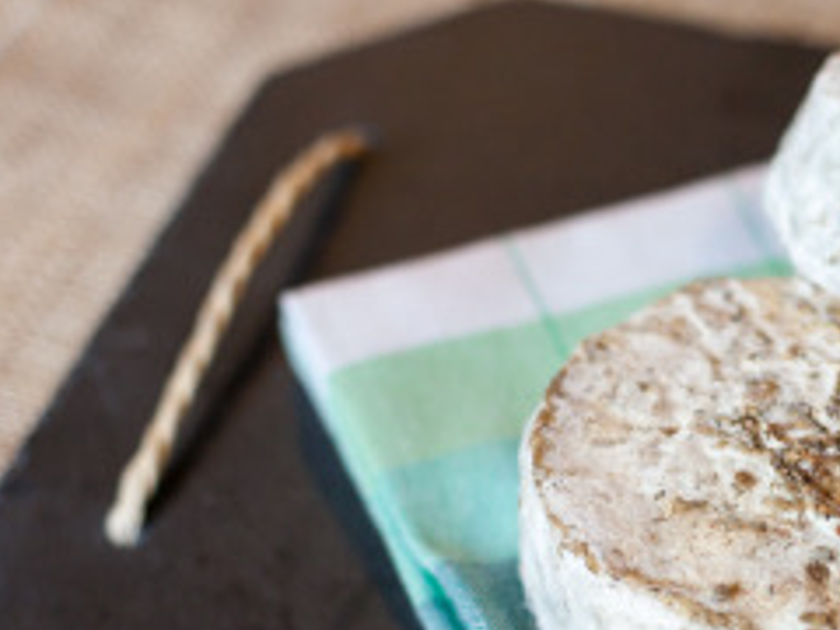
- foreground pick, the white rind cheese seen at <775, 523> vs the spot at <271, 439>: white rind cheese seen at <775, 523>
- depth diff the natural fiber string seen at <218, 323> - the spot at <719, 456> (cm): 8.2
- camera range to the spot at <211, 103> (cm): 63.4
